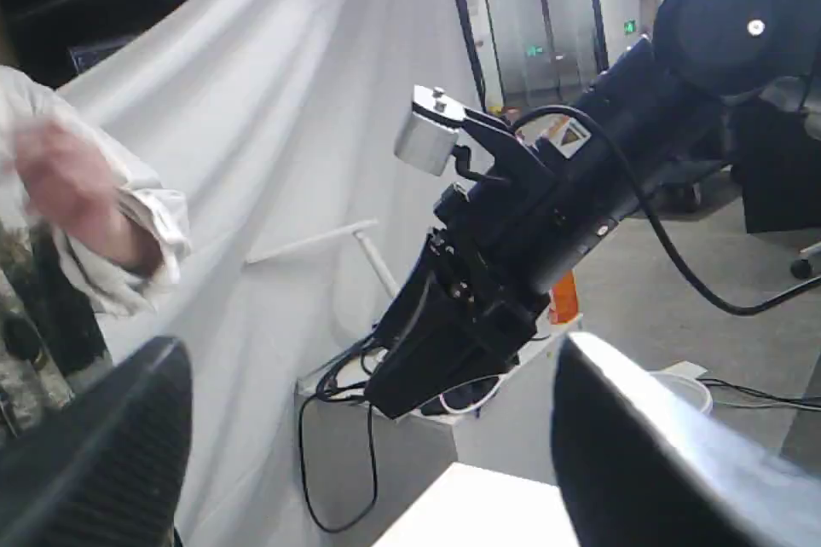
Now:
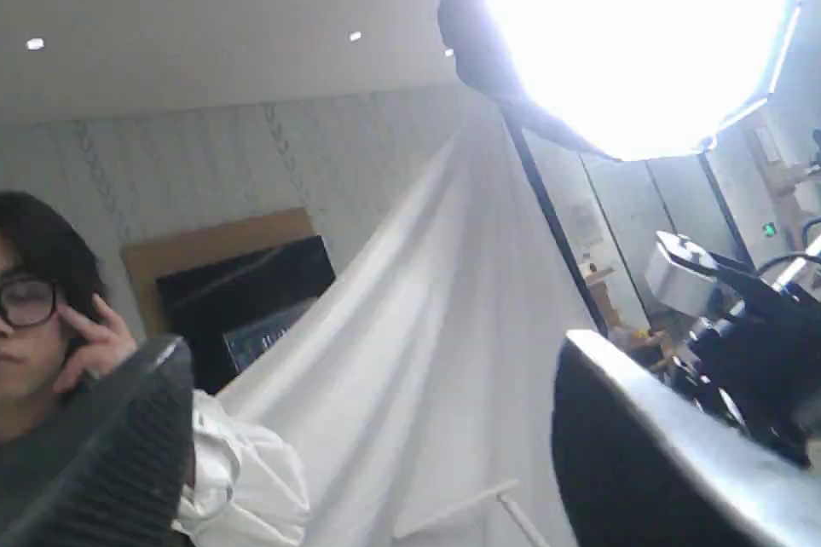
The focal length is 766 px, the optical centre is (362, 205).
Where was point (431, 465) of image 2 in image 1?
[292, 198]
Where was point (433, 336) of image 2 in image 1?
[310, 69]
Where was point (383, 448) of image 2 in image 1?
[245, 175]
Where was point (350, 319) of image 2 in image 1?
[223, 36]
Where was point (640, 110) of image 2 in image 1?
out of view
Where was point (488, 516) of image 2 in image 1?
[341, 249]
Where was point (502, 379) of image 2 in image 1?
[373, 124]
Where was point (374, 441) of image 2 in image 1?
[236, 167]
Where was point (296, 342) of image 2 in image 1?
[158, 50]
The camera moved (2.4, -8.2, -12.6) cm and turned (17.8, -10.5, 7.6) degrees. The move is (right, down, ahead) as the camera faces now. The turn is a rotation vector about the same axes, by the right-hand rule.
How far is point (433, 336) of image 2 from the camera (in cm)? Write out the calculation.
Same point in image 1: (310, 69)
Lens distortion: small
Corrected for the turn = (310, 69) rotated by (-17.8, 10.5, -7.6) degrees = (450, 308)
Disparity in y = 308 - 336 = -28 px
Pixels from centre = 308 - 205 = 103 px
Depth = (focal length · move down - pixels from centre · move ahead) / disparity = (766 · (-8.2) - 103 · (-12.6)) / (-28) = (-6281.2 - (-1297.8)) / (-28) = -4983.4 / (-28) = 178.0 cm
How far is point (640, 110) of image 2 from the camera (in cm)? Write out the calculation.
Same point in image 1: out of view, so can't triangulate
Depth by eye ≈ 158.9 cm
